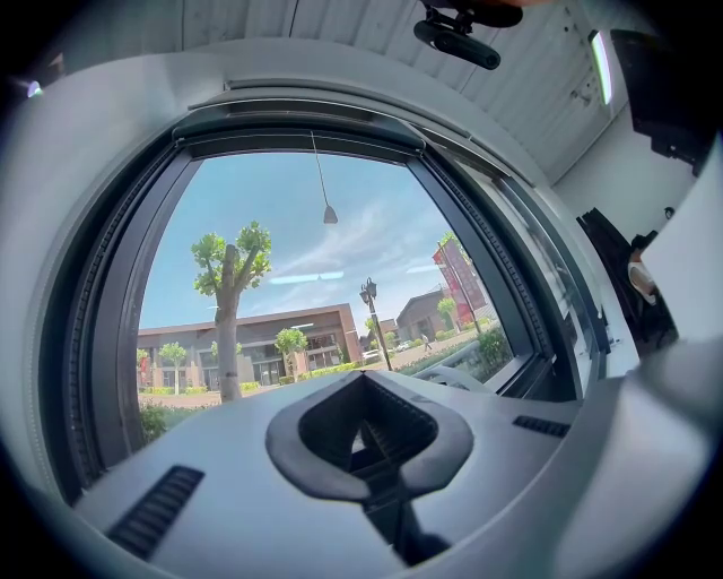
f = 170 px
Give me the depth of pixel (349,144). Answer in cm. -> Approximately 43.9 centimeters
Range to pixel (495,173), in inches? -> Approximately 55.0 inches
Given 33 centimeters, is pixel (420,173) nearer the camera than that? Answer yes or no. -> No
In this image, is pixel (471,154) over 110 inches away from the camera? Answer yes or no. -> No
